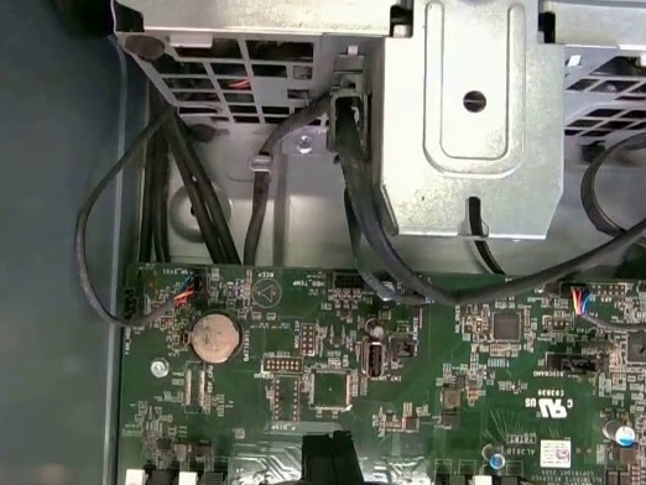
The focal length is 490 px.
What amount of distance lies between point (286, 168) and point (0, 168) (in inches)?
4.84

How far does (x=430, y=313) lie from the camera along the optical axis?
0.688 ft

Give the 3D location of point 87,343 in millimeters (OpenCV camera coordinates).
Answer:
(-87, 37, 175)

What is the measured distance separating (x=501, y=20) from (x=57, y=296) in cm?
15.4

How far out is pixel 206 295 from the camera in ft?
0.673

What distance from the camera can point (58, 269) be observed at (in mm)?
153

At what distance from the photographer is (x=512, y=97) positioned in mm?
132

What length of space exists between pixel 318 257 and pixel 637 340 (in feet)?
0.463

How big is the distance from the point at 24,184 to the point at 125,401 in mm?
108

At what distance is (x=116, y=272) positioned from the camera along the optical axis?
0.648 ft

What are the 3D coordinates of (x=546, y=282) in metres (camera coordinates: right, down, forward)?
(0.091, 0.016, 0.203)

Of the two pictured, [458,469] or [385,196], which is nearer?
[385,196]

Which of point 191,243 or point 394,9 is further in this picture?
point 191,243

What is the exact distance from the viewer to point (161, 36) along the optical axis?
0.135 metres

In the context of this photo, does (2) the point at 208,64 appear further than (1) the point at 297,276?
No

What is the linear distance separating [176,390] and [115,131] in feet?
0.359

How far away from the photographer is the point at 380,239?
14.6 cm

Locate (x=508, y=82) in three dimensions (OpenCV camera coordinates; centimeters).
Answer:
(4.9, -4.2, 13.2)

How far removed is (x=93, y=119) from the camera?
17.5 centimetres

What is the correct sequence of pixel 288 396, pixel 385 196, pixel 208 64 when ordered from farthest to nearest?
pixel 288 396 > pixel 208 64 > pixel 385 196

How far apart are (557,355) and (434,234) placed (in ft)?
0.390

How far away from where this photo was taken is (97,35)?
16.8 cm

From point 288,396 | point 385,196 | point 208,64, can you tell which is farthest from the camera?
point 288,396
